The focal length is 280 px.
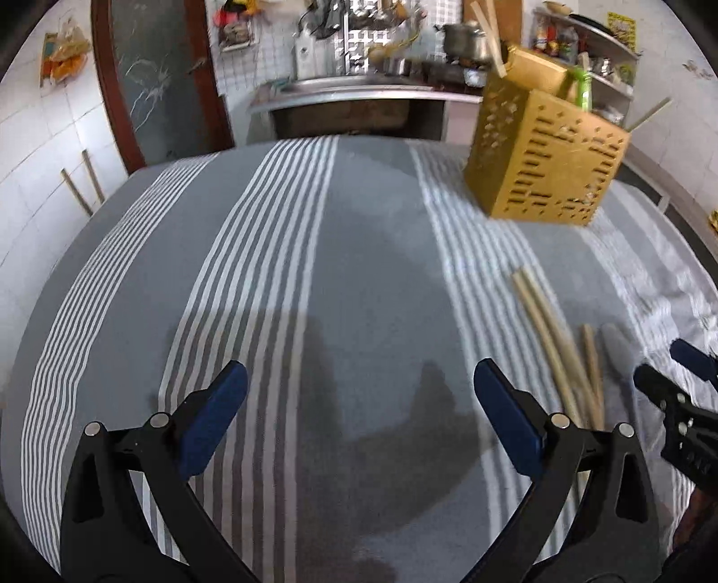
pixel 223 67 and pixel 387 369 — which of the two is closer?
pixel 387 369

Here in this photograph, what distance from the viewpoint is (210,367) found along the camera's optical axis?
137 mm

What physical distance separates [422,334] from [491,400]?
0.065 m

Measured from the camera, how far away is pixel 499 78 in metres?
0.160

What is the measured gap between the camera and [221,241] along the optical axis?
0.676 feet

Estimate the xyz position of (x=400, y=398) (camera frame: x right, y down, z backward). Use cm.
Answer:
(2.1, 5.7, -13.0)

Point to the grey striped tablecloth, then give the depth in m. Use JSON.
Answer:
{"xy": [269, 278], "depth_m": 0.180}

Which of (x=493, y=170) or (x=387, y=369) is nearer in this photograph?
(x=387, y=369)

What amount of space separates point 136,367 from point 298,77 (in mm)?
1271

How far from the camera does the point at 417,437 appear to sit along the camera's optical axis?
11.7 cm

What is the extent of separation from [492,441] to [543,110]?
0.224 m

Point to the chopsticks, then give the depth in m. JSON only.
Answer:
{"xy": [552, 345], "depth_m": 0.140}

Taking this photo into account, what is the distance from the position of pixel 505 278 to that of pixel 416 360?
0.096 m

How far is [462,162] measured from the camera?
11.87 inches

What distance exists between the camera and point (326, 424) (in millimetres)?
121

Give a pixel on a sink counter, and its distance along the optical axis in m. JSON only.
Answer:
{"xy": [350, 90], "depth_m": 0.649}

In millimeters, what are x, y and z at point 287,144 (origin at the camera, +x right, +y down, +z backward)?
(-95, -188, -326)

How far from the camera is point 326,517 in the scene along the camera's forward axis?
0.091 meters

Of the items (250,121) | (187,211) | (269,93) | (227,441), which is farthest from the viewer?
(250,121)

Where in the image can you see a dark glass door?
(166,76)

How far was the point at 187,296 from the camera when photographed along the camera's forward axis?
0.557ft
